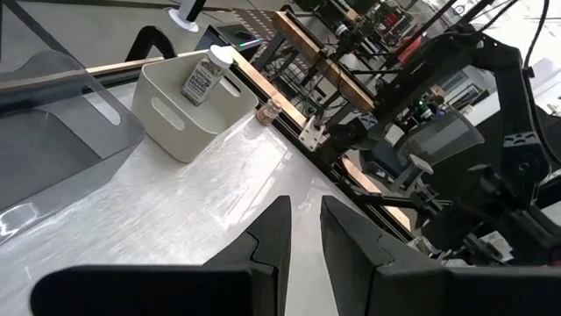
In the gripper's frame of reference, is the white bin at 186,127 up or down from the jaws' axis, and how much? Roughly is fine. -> Down 4 centimetres
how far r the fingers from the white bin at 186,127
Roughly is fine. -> 32 centimetres
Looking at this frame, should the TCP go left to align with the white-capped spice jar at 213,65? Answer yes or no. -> Yes
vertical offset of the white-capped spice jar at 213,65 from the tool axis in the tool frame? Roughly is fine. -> Up 4 centimetres
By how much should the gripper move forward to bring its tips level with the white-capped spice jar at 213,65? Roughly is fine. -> 42 centimetres
